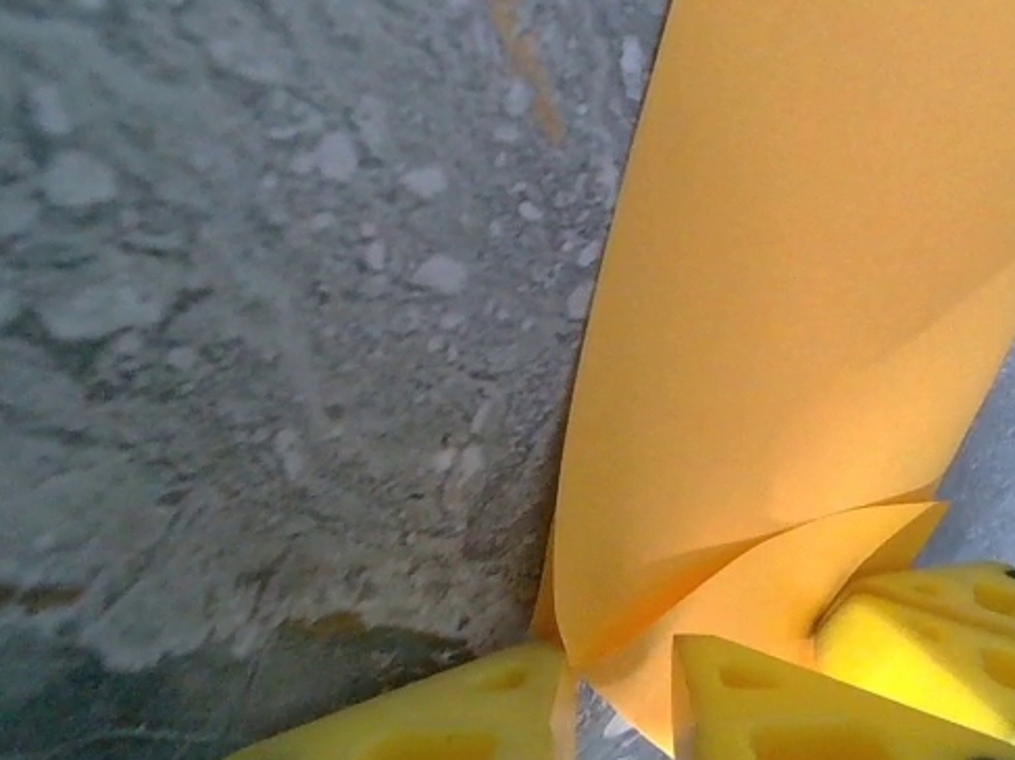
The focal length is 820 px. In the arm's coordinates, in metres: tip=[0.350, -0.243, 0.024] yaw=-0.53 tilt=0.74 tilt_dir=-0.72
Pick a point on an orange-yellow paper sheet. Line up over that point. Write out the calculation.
Orange-yellow paper sheet: at (905, 59)
Spot straight below the gripper: (584, 647)
Error right in the image: about 0.045 m
Error up in the image: about 0.060 m
Image right, in the arm's axes = (cos(yaw), sin(yaw)) = (cos(-0.53), sin(-0.53)) = (0.863, -0.506)
Image up, in the arm's axes = (-sin(yaw), cos(yaw)) = (0.506, 0.863)
Move = error right * image right + error up * image up = 0.045 * (0.863, -0.506) + 0.060 * (0.506, 0.863) = (0.069, 0.029) m
New position = tip + move = (0.350, -0.243) + (0.069, 0.029) = (0.419, -0.214) m
Length of the move = sqrt(0.069^2 + 0.029^2) = 0.075 m
Lined up before the move (within 0.02 m)? 0.075 >= 0.02, so no
